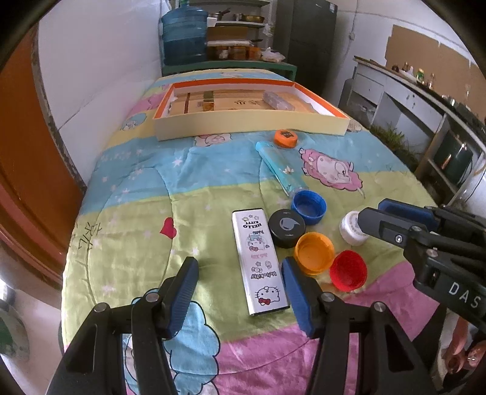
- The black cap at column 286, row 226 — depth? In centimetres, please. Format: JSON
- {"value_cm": 13.5}
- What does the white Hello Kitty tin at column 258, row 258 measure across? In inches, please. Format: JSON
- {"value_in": 1.0}
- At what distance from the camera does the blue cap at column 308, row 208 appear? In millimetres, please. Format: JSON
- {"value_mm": 158}
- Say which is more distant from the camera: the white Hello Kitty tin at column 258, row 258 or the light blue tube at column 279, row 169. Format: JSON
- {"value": "light blue tube"}
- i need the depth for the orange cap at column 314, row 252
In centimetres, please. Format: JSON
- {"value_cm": 13.0}
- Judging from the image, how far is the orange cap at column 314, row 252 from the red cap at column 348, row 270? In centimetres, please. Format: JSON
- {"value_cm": 3.1}
